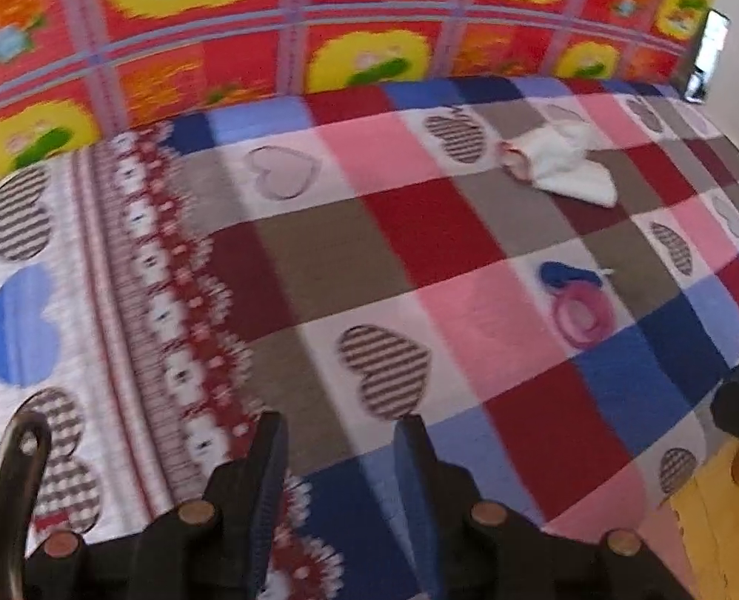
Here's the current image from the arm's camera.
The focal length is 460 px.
**Verify: point (395, 52) has smaller depth from the camera than point (24, 158).**
no

**Which of the two, point (573, 507) or point (702, 244), is further from the camera?**
point (702, 244)

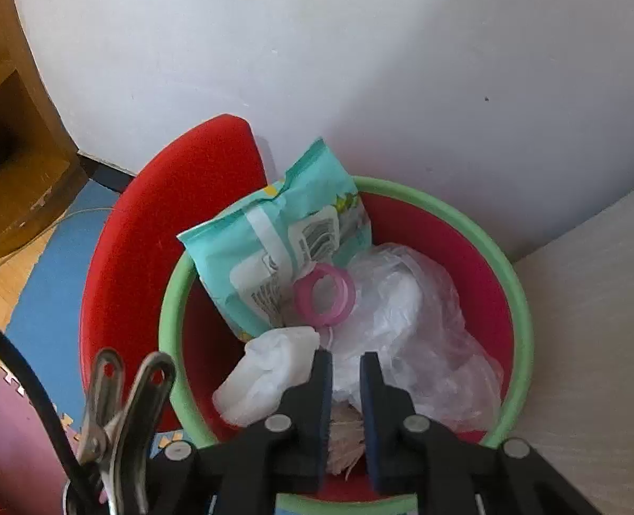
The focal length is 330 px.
**Verify: point (174, 149) has smaller depth from the camera than point (516, 259).**
yes

**Which of the two, point (580, 373) or point (532, 217), is further from the camera?**
point (532, 217)

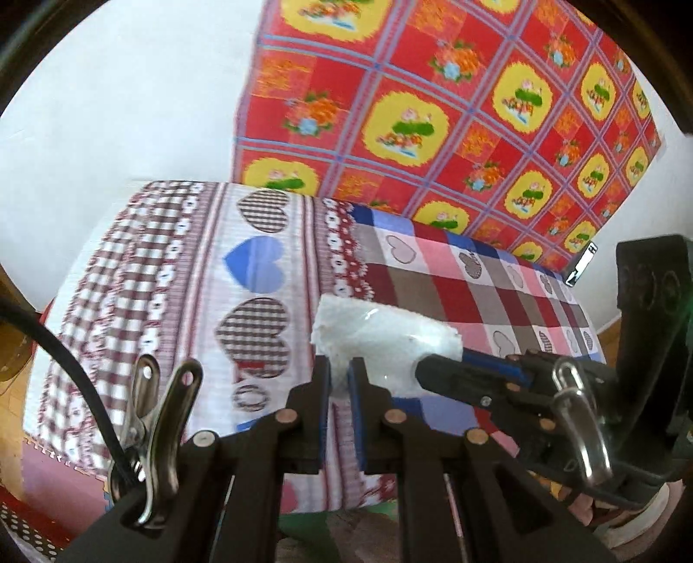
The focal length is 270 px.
**Verify: point (230, 367) has smaller depth from the camera than point (239, 257).**
yes

**Which of the two, point (213, 200) or point (335, 450), is further from the camera?**
point (213, 200)

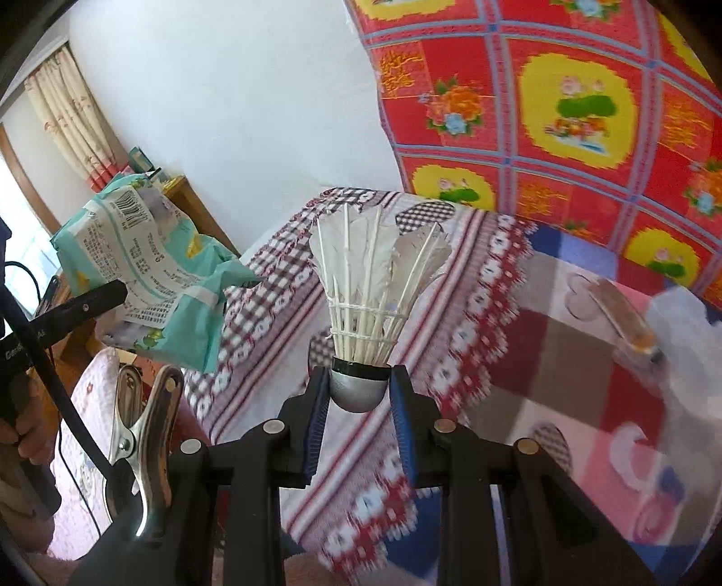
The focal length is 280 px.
**Verify: point (507, 369) has smaller depth from the camera than point (479, 278).**
yes

**Which of the two, point (524, 141) or point (228, 228), is further from the camera?**
point (228, 228)

